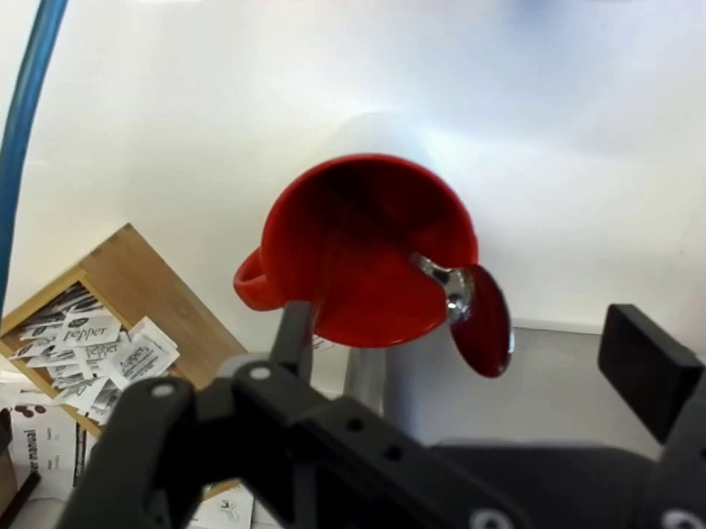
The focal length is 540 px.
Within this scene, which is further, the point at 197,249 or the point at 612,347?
the point at 197,249

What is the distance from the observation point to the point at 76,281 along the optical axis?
0.304 metres

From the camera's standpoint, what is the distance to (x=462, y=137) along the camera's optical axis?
30.6 centimetres

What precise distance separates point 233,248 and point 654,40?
0.265 metres

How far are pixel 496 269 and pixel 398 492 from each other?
11.18 inches

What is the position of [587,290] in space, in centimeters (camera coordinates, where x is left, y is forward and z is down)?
(-15.0, 34.5, 1.7)

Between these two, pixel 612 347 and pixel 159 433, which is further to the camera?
pixel 612 347

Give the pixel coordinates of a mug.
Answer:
[368, 242]

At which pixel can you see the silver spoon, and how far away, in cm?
[480,322], 20.5 cm

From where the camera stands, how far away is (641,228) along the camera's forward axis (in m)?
0.323

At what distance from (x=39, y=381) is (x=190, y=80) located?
0.209 m

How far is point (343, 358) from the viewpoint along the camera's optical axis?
38.8cm

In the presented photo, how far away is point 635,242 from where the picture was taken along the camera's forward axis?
327 millimetres

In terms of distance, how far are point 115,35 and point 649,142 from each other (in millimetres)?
300

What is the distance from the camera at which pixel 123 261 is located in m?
0.329

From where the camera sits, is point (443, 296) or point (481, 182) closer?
point (443, 296)

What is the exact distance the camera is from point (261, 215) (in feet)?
1.116

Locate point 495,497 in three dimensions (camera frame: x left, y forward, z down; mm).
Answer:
(-19, 73, 32)

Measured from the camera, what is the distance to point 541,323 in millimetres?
359
